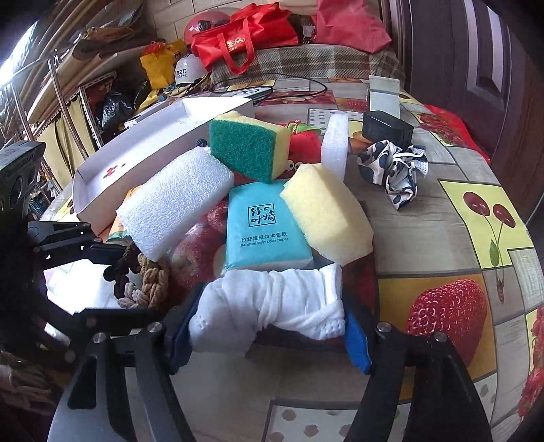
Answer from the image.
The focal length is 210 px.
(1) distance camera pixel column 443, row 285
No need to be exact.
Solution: Approx. 11 centimeters.
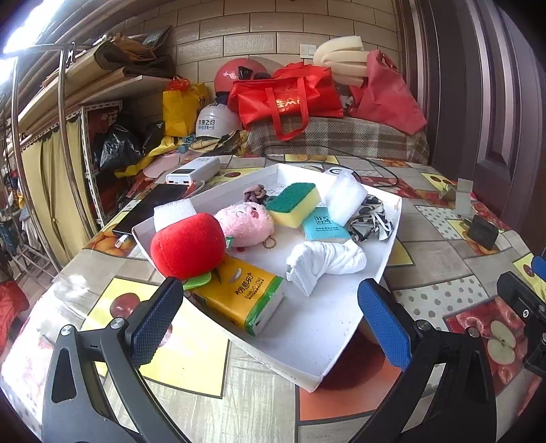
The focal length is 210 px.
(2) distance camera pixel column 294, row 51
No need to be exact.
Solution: Approx. 77 centimeters.
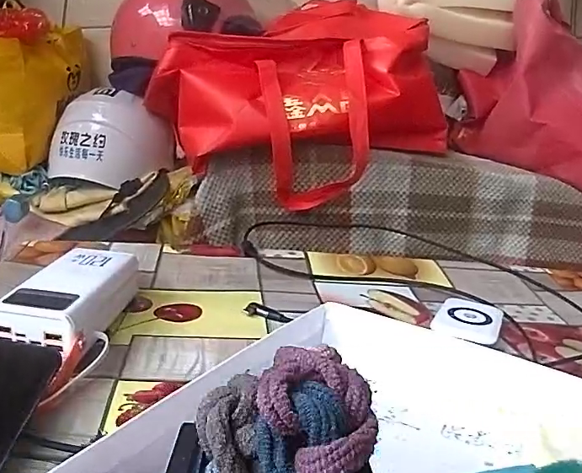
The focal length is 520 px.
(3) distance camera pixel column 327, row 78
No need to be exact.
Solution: Approx. 66 centimeters.
